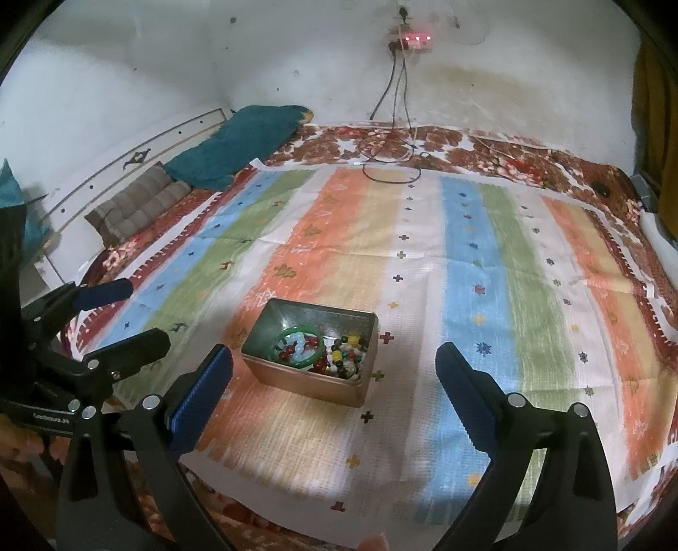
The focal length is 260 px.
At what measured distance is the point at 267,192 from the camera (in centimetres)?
71.6

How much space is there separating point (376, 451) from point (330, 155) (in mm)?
893

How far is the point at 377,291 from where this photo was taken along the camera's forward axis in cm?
40.7

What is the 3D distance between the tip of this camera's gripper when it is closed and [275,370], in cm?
16.1

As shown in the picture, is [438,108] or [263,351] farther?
[438,108]

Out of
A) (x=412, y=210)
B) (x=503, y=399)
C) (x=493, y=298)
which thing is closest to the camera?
(x=503, y=399)

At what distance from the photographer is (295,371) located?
0.826 ft

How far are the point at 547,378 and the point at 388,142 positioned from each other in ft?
2.965

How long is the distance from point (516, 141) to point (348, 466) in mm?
1170

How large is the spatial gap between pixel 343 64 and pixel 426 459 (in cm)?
124.5

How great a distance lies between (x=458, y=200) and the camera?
1.931 feet

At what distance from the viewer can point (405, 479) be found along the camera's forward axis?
0.199 metres

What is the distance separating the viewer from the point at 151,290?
45.2 cm

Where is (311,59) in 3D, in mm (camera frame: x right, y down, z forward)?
(-116, -950, 838)

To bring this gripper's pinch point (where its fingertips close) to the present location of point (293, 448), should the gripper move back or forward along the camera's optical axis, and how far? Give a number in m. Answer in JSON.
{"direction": "forward", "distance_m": 0.107}

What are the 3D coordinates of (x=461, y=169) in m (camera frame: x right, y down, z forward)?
(0.398, -0.347, 0.723)

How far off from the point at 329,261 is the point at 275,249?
0.387 feet

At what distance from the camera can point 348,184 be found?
684 mm

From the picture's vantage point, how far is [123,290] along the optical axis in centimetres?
16.5

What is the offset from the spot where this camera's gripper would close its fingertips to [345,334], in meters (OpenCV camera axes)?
(0.008, 0.038, 0.206)

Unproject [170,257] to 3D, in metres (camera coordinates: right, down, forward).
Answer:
(-0.403, -0.047, 0.535)

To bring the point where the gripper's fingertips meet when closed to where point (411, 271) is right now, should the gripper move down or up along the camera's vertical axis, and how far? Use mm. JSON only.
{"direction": "up", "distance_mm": 46}

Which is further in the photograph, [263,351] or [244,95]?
[244,95]

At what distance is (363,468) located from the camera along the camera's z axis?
8.44 inches

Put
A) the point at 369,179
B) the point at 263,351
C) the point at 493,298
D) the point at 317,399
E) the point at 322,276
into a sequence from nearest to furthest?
1. the point at 317,399
2. the point at 263,351
3. the point at 493,298
4. the point at 322,276
5. the point at 369,179

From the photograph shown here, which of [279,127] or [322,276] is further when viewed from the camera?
[279,127]

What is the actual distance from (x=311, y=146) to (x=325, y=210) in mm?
506
